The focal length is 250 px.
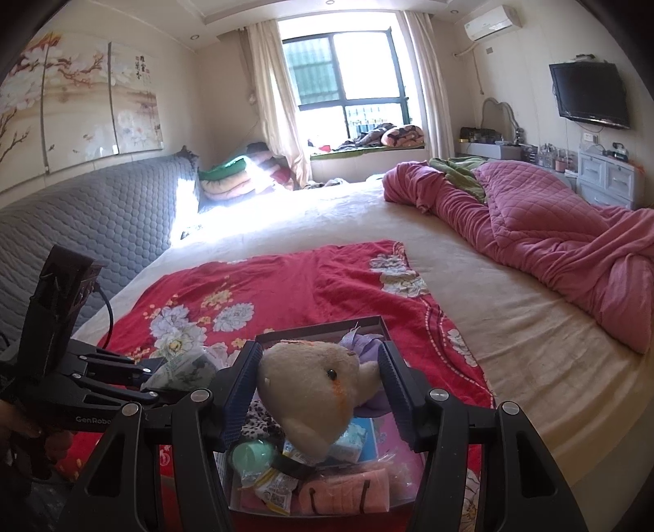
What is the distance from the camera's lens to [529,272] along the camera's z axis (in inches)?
17.89

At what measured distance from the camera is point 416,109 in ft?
8.539

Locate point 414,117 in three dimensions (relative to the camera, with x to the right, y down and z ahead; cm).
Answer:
(133.4, -235.9, 293.7)

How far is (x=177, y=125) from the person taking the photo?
1.756 m

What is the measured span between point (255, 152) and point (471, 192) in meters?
2.335

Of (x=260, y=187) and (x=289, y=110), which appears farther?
(x=289, y=110)

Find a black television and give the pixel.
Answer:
(589, 95)

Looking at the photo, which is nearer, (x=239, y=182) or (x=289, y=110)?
(x=239, y=182)

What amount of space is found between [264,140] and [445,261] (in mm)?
2634

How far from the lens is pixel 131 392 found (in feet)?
0.413

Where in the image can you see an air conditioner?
(493,20)

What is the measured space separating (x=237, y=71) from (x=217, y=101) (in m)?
0.447

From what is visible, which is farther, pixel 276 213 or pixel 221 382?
pixel 276 213

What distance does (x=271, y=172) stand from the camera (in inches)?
90.01

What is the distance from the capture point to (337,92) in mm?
2878

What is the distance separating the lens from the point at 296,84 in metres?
2.816

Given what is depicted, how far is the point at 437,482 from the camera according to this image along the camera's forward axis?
0.137 ft

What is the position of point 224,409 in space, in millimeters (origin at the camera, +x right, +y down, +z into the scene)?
(-32, 42, 71)

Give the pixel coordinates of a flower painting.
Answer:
(73,107)

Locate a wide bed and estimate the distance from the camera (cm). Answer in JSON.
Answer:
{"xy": [469, 295], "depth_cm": 46.1}

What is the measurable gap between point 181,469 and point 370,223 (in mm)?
958

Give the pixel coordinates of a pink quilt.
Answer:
(543,228)

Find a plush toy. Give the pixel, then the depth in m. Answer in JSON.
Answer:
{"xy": [314, 388], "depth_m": 0.096}
